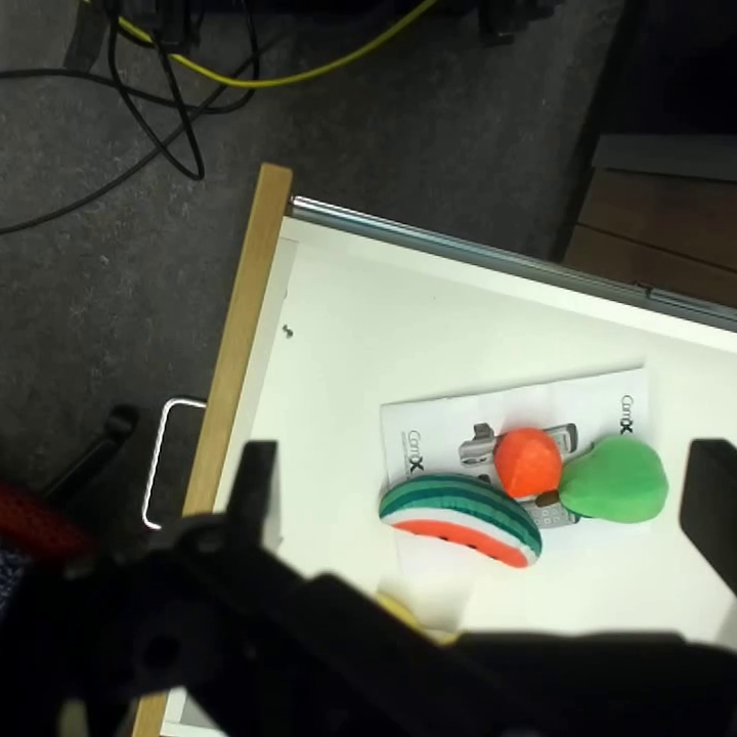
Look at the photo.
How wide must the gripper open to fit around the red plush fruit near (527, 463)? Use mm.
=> 49
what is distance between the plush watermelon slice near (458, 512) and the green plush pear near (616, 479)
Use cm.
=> 12.1
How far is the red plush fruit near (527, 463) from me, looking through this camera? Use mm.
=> 559
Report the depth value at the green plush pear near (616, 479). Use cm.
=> 56.0
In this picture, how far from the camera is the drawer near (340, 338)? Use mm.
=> 565
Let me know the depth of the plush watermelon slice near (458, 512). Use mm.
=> 556
